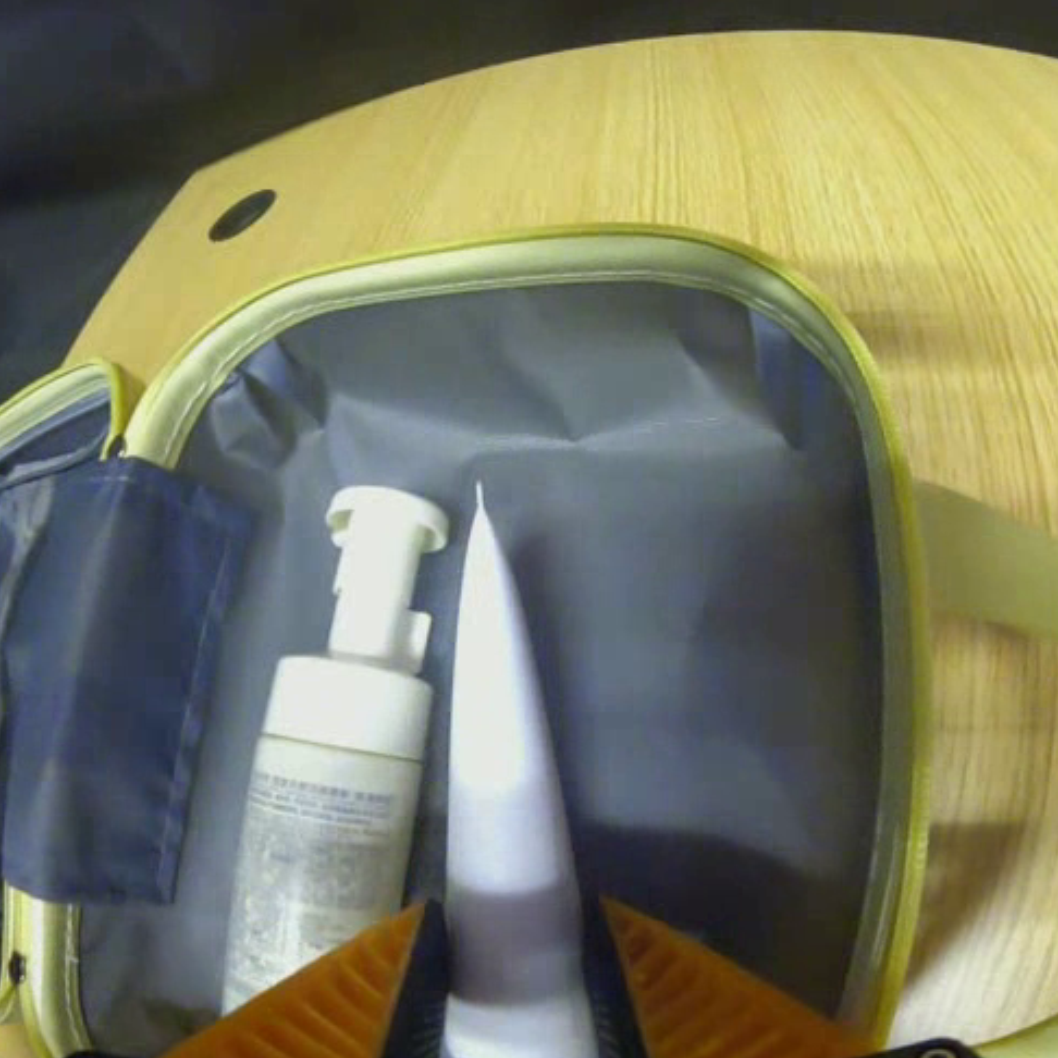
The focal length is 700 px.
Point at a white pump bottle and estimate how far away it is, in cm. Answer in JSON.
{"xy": [331, 786], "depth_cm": 16.0}
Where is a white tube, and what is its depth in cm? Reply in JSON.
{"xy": [501, 786], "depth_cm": 14.9}
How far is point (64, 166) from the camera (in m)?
0.374
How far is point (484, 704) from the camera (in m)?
0.159
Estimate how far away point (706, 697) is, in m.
0.168
